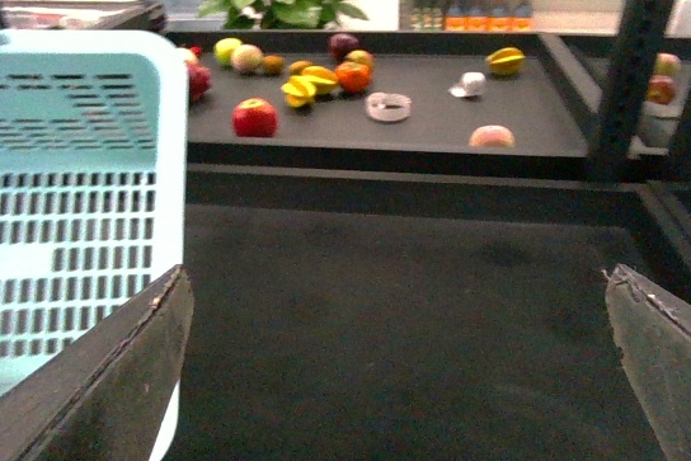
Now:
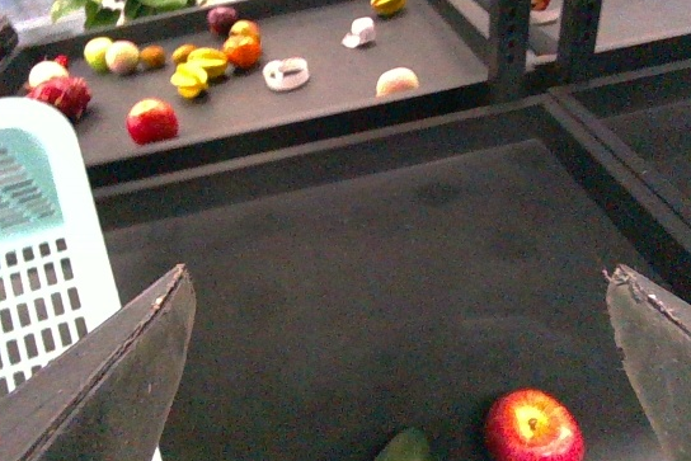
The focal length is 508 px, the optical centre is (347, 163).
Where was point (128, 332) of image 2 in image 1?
on the gripper
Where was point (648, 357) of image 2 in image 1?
on the gripper
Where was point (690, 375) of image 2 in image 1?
on the gripper
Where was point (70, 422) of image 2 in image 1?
on the gripper
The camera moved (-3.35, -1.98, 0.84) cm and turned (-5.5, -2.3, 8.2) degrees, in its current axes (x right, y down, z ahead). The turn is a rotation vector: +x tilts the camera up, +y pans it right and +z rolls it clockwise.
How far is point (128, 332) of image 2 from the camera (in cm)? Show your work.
Same point in image 1: it moves with the camera, so can't triangulate
Depth ≈ 7.7 cm
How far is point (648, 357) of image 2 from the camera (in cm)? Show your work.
Same point in image 1: it moves with the camera, so can't triangulate
Depth ≈ 8.6 cm
